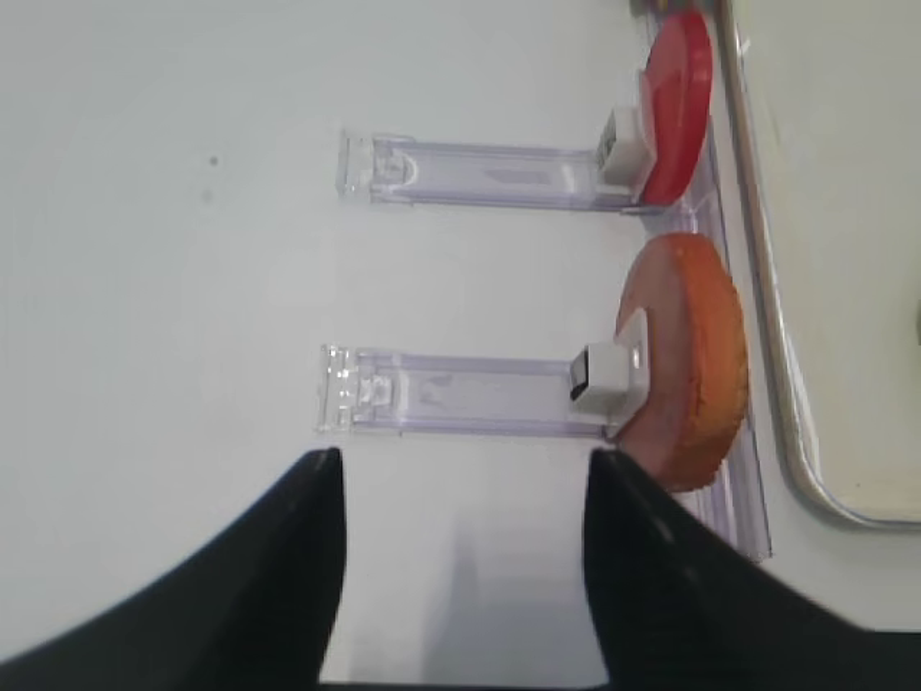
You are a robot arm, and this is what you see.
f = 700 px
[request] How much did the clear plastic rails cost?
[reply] I can't tell the price of the rails from the photo.
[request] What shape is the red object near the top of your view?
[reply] Round
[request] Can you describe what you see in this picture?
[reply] Your two dark gripper fingers are over a white surface with clear plastic rails, a red disc and an orange-brown disc each attached to a white block, and part of a cream-coloured tray on the right.
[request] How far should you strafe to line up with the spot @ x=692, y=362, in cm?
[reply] right: 7.2 cm
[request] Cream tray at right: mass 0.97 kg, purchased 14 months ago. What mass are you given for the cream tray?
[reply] 0.97 kg
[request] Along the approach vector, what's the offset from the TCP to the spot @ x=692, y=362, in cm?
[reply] 9.6 cm
